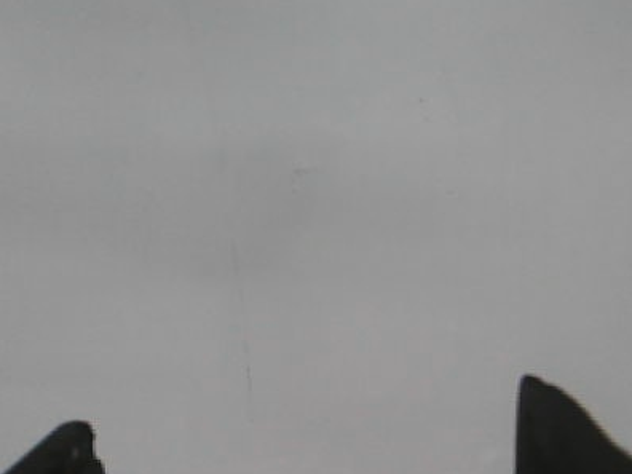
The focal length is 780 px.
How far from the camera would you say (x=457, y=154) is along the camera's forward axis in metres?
0.32

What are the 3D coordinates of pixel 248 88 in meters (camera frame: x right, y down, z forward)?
(-0.026, -0.057, 0.306)

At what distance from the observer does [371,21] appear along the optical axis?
0.982 ft

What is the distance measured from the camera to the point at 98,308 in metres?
0.33

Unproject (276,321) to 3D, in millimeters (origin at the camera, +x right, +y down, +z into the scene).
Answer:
(-17, 37, 340)

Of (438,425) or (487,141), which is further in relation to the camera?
(438,425)

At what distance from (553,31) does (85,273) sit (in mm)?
210

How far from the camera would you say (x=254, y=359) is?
34.6cm

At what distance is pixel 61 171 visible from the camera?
0.31 m

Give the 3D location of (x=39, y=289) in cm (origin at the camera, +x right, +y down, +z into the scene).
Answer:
(-11.7, 2.2, 33.0)

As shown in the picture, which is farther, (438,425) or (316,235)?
(438,425)

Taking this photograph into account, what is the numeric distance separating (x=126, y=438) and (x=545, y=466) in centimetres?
28.6

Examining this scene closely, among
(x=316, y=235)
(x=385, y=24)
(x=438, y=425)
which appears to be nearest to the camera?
(x=385, y=24)

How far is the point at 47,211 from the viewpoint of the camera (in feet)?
1.04

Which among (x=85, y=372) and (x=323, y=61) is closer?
(x=323, y=61)

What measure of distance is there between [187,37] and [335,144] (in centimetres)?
7.0

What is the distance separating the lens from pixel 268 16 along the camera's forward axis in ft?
0.97

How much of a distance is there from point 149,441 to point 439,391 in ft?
0.44

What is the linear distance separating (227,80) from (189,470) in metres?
0.18

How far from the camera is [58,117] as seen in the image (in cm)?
30.6

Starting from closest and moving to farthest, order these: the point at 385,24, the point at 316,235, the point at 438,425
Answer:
the point at 385,24, the point at 316,235, the point at 438,425

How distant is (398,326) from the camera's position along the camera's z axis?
343mm

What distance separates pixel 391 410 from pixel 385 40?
164 mm
